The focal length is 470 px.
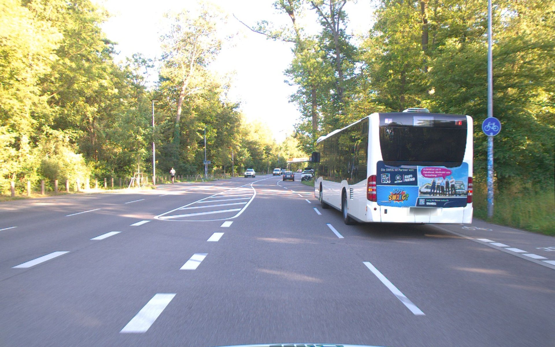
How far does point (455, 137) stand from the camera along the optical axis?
10185mm

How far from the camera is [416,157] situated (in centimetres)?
1008

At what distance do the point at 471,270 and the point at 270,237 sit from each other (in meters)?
5.12

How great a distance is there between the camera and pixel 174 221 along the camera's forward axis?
48.4 feet

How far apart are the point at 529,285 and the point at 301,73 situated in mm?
45225

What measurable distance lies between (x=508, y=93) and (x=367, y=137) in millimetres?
10619

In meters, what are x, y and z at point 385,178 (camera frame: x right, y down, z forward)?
(2.24, 0.16, 10.10)

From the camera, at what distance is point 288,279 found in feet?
23.0

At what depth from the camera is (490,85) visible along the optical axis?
1823cm

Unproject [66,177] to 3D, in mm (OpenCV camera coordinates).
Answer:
(-15497, 448, 33547)

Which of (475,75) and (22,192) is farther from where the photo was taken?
(22,192)

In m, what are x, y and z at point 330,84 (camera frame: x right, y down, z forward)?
(5.50, -9.33, 52.67)

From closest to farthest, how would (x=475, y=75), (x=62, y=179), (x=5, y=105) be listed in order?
(x=475, y=75)
(x=5, y=105)
(x=62, y=179)

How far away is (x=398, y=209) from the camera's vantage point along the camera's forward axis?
10116 millimetres

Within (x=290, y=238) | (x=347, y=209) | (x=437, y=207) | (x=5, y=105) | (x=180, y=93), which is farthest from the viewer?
(x=180, y=93)

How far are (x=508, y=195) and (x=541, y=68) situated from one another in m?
5.62

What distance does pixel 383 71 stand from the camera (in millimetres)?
46885

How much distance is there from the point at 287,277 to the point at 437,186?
467cm

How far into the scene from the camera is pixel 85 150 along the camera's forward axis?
42.2 metres

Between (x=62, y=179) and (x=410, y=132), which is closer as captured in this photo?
(x=410, y=132)

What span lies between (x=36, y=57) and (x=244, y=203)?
35.5 ft

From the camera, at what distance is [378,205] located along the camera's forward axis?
33.3ft
